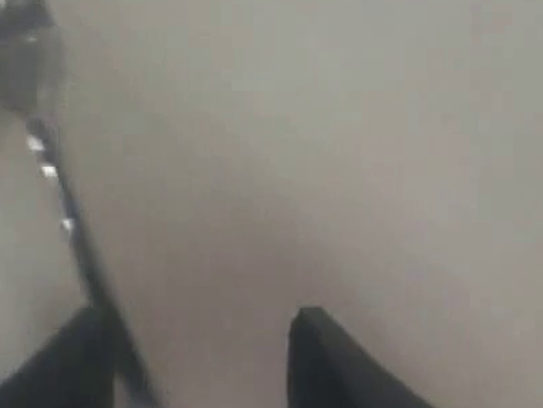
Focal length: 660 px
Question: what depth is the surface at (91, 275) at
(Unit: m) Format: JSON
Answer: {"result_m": 0.172}

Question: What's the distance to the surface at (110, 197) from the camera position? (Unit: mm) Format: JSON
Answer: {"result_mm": 176}

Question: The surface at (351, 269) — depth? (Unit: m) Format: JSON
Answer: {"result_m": 0.190}

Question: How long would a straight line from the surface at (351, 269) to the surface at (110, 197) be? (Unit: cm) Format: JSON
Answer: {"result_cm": 7.0}

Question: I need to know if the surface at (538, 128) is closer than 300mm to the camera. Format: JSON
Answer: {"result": true}

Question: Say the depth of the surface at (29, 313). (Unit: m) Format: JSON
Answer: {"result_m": 0.167}

